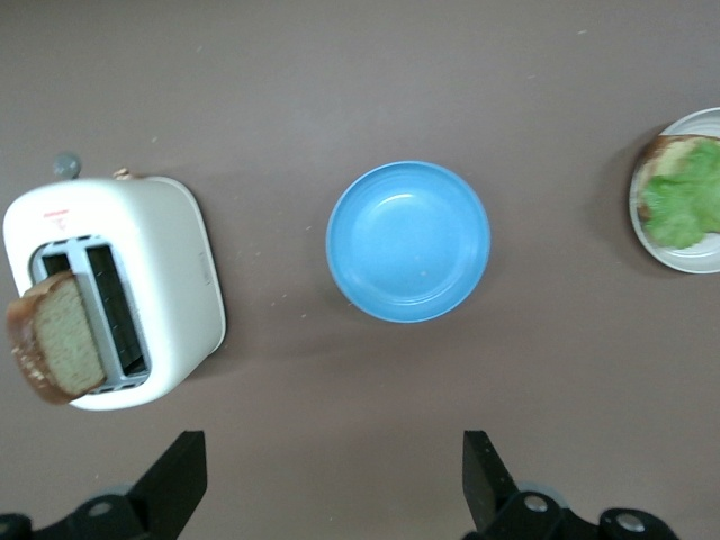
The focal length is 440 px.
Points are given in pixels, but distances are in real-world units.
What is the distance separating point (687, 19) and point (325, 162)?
0.459m

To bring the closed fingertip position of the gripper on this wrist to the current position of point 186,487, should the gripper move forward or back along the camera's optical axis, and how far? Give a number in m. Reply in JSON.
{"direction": "back", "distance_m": 0.031}

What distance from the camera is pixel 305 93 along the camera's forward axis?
1.716 feet

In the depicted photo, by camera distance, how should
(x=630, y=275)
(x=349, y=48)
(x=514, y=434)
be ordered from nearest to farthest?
(x=349, y=48), (x=630, y=275), (x=514, y=434)

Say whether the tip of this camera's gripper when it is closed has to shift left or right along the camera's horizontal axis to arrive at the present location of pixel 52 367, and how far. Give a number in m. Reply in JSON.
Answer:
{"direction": "left", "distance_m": 0.246}

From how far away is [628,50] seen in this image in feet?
1.694

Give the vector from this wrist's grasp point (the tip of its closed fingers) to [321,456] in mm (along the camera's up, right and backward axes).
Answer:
(-194, -50, -450)

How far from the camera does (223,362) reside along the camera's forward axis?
58.7 centimetres

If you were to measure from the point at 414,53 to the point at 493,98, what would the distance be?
10.9 centimetres

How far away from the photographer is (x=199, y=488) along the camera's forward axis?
14.4 centimetres

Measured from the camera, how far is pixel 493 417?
60.4cm

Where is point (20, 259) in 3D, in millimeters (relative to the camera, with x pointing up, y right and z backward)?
(14, -314, -396)

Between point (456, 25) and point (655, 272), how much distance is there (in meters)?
0.404

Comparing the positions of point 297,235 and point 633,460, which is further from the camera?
point 633,460

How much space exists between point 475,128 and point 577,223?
0.587ft

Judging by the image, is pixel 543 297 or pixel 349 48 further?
pixel 543 297

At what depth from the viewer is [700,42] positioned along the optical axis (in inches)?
20.29

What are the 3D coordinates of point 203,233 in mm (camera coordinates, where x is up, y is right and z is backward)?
(51, -197, -534)

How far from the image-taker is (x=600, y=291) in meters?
0.572

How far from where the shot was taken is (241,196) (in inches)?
21.46

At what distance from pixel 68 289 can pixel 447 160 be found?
1.407 ft

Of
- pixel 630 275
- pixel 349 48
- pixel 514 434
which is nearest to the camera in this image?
pixel 349 48

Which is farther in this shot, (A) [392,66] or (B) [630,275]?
(B) [630,275]

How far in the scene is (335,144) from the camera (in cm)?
53.5

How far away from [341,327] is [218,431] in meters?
0.229

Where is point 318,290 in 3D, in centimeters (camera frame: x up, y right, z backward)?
(-2.1, -5.9, -56.9)

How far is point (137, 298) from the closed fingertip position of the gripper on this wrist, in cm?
31.3
